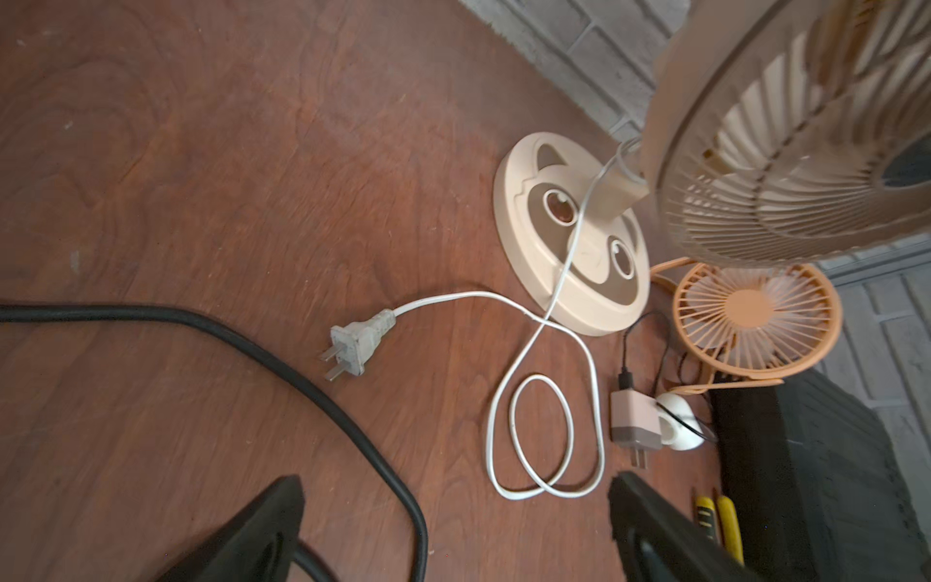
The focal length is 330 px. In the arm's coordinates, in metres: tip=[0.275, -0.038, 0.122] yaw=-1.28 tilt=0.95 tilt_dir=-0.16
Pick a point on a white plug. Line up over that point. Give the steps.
White plug: pixel (357, 338)
Where the gripper would land: (355, 457)
Gap right in the picture ≈ -0.012 m
Gap up in the picture ≈ 0.058 m
Picture right, in the arm's axes = (cos(yaw), sin(yaw)) = (cos(-1.28), sin(-1.28)) = (0.287, -0.958)
Picture up, in the arm's axes = (-sin(yaw), cos(yaw)) = (0.958, 0.287)
Move = gap right * picture right + gap up * picture up = -0.012 * (0.287, -0.958) + 0.058 * (0.958, 0.287) = (0.052, 0.028) m
Target = tip + move = (0.275, -0.038) + (0.052, 0.028) = (0.327, -0.010) m
Length of the move = sqrt(0.052^2 + 0.028^2) = 0.059 m
Lined up before moving (within 0.02 m)? 0.059 >= 0.02, so no
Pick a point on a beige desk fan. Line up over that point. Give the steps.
Beige desk fan: pixel (783, 156)
Where the gripper would land: (355, 457)
Gap right in the picture ≈ 0.157 m
Gap up in the picture ≈ 0.138 m
Picture right, in the arm's axes = (cos(yaw), sin(yaw)) = (cos(-1.28), sin(-1.28)) = (0.287, -0.958)
Picture up, in the arm's axes = (-sin(yaw), cos(yaw)) = (0.958, 0.287)
Move = gap right * picture right + gap up * picture up = 0.157 * (0.287, -0.958) + 0.138 * (0.958, 0.287) = (0.177, -0.111) m
Target = tip + move = (0.275, -0.038) + (0.177, -0.111) = (0.452, -0.149) m
Length of the move = sqrt(0.177^2 + (-0.111)^2) = 0.209 m
Lined up before moving (within 0.02 m)? 0.209 >= 0.02, so no
